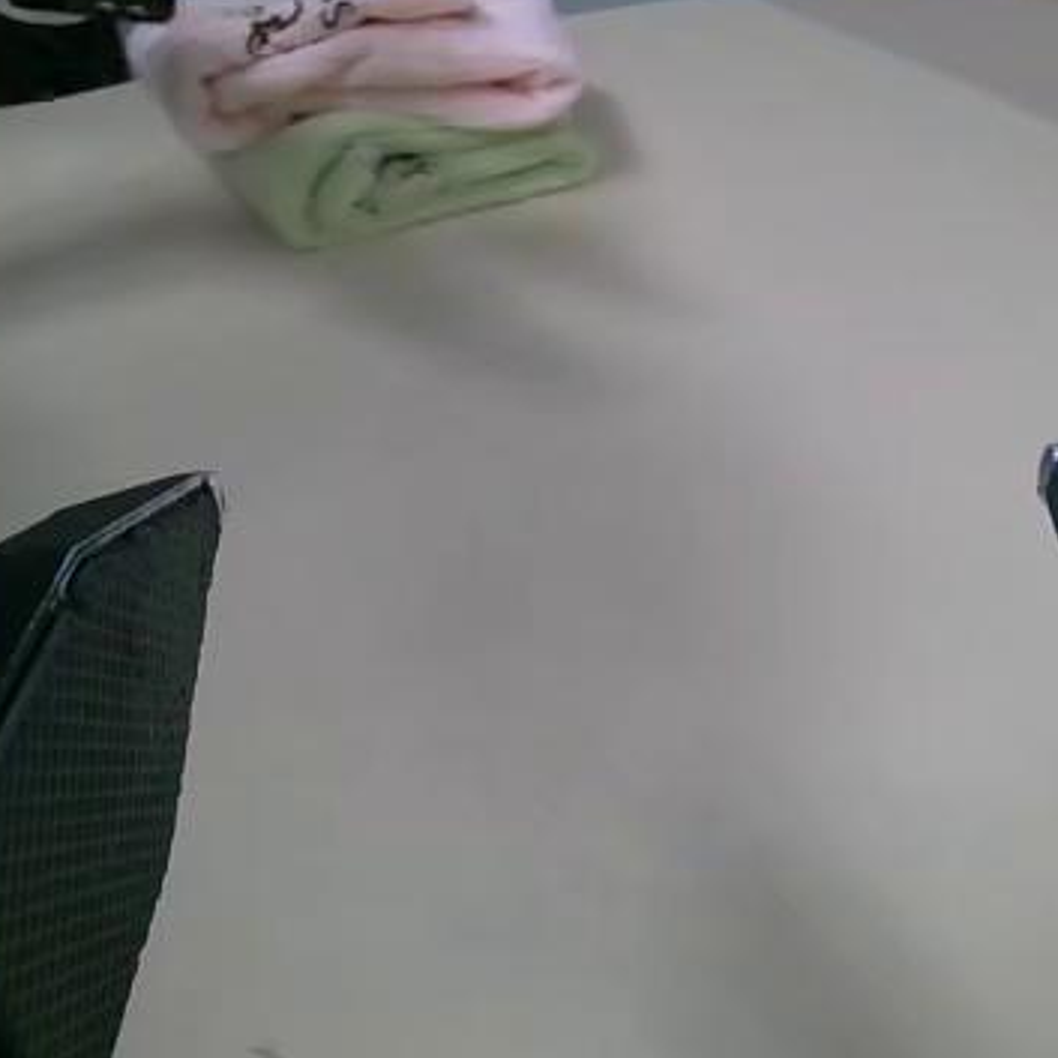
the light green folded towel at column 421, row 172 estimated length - 6 inches.
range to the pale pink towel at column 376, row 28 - 19 inches.
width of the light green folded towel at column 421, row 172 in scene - 2 inches.
